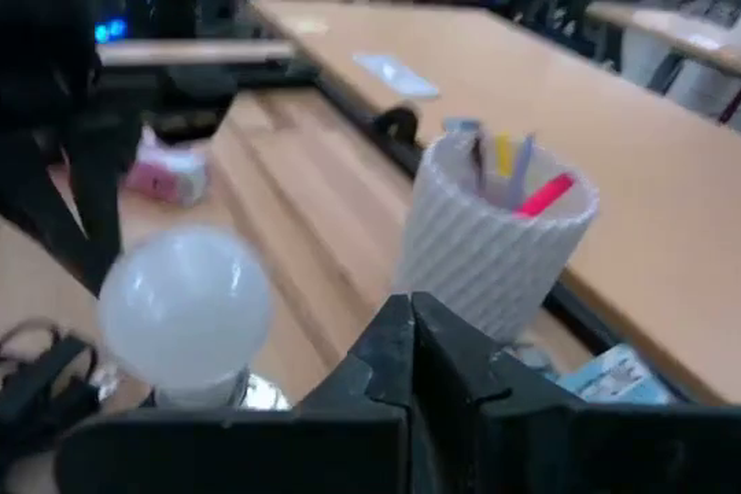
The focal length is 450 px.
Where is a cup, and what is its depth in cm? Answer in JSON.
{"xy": [496, 246], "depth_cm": 26.3}
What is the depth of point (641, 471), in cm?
3.6
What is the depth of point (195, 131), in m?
0.256
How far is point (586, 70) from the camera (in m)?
1.042
